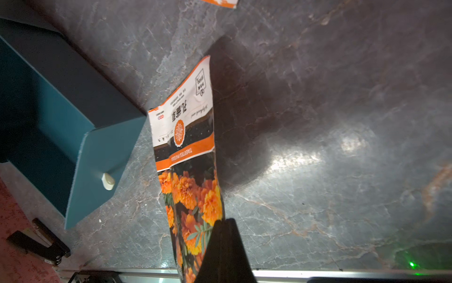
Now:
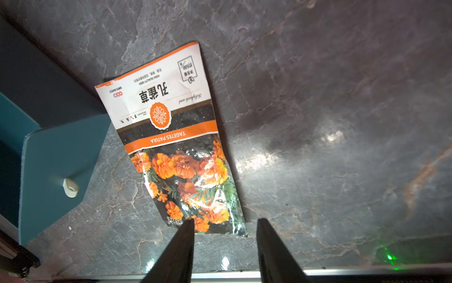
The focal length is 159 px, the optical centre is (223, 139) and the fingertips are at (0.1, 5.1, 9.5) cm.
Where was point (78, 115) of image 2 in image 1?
[120, 118]
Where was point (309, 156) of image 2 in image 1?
[325, 157]
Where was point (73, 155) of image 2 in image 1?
[113, 152]
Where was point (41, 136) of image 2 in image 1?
[95, 135]
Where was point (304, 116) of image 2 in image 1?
[319, 120]
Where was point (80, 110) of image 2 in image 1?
[121, 114]
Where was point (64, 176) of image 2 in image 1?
[104, 171]
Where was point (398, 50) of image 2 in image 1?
[409, 60]
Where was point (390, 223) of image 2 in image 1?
[409, 225]
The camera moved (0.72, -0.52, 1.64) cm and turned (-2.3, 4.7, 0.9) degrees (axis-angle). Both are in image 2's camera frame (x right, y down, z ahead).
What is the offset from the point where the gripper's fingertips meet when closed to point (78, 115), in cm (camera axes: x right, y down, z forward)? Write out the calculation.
In image 1: (120, 118)
Lens distortion: small
With the camera's turn undone = (120, 118) rotated by (2.3, -4.7, -0.9) degrees = (99, 112)
Shift in x = 99 - 78 = 21 px
Pixels from centre = 99 - 223 = -124 px
Depth = (focal length · move right - pixels from centre · move ahead) / shift = (159 · 0.72 - (-124) · 1.64) / 21 = (114.48 - (-203.36)) / 21 = 317.84 / 21 = 15.1 cm
Right of the camera ≈ -13.9 cm
Down from the camera ≈ -2.1 cm
Offset = (right, down, depth) - fingertips = (-13.9, -2.1, 15.1) - (0.1, 5.1, 9.5) = (-14.0, -7.2, 5.6) cm
Would the fingertips close on that exact spot? no
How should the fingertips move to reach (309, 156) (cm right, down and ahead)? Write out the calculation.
In image 1: (325, 157)
Lens distortion: small
With the camera's turn undone = (325, 157) rotated by (2.3, -4.7, -0.9) degrees = (307, 148)
Shift in y = 148 - 156 = -8 px, too small to triangulate
Depth by eye ≈ 12.9 cm
Right of the camera = (x - centre x) · depth / focal length = (309 - 223) · 12.9 / 159 = 7.0 cm
Down from the camera = (y - centre y) · depth / focal length = (156 - 139) · 12.9 / 159 = 1.4 cm
Offset = (right, down, depth) - fingertips = (7.0, 1.4, 12.9) - (0.1, 5.1, 9.5) = (6.9, -3.7, 3.4) cm
Would the fingertips close on that exact spot? no
